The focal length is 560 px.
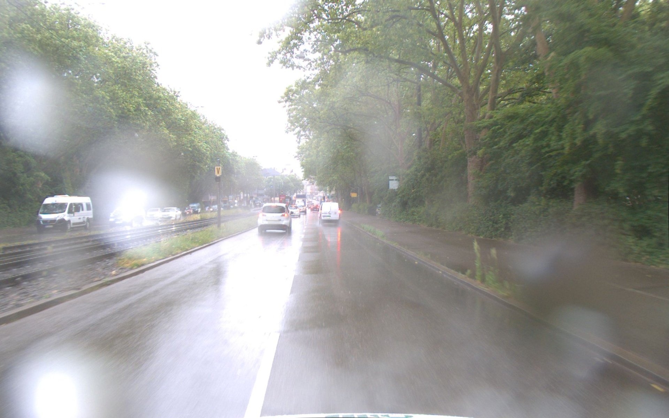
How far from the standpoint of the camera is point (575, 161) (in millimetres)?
14790

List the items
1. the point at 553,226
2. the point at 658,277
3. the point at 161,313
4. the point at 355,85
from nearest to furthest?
the point at 161,313, the point at 658,277, the point at 553,226, the point at 355,85

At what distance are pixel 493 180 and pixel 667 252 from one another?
485 inches

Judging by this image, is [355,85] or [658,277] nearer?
[658,277]

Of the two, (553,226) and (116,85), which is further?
(116,85)

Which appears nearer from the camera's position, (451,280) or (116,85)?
(451,280)

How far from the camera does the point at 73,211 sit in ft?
131

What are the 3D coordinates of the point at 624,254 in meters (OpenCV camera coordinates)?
(6.93, 1.13, 13.68)

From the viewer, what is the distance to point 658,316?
723 cm

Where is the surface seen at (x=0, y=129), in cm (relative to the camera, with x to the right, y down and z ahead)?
(-2475, -528, 4103)

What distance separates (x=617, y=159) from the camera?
47.2 ft

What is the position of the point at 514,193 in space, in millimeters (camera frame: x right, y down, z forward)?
(6843, -454, 22126)

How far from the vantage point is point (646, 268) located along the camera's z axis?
12.0m

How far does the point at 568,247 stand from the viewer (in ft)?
54.0

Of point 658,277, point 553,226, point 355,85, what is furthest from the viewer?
point 355,85

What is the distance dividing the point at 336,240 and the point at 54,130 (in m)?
30.2

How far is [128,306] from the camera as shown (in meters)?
8.43

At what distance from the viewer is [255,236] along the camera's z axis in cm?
2784

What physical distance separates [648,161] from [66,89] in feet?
143

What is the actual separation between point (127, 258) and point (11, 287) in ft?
13.5

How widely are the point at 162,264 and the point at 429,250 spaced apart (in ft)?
28.0

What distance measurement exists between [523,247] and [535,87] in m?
6.41

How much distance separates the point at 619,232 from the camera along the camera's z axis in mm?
13895
